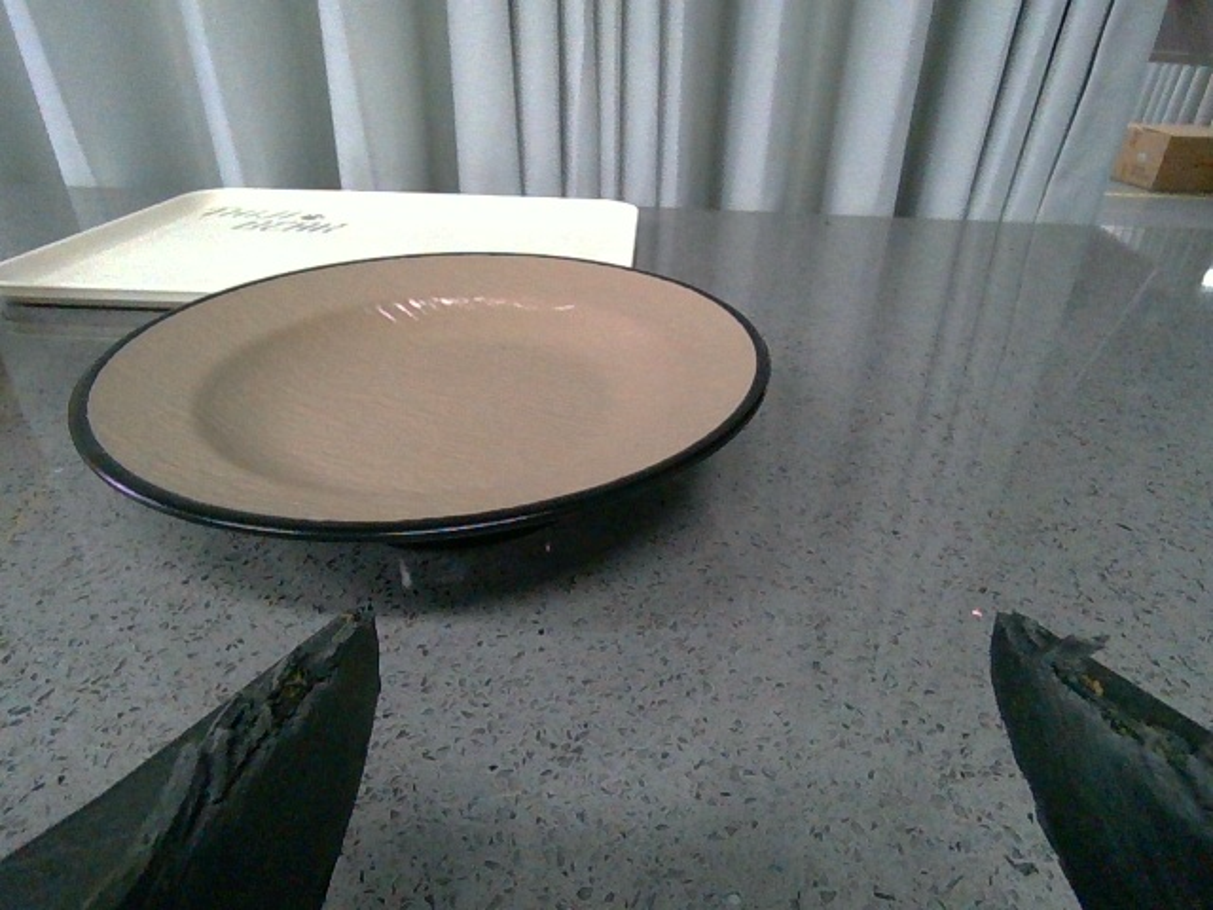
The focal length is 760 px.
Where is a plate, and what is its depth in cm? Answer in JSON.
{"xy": [416, 378], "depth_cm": 30.3}
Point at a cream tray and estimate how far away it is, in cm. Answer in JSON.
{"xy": [152, 247], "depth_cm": 54.4}
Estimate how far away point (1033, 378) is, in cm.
36.8
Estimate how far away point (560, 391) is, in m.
0.290
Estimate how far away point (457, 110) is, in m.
0.665
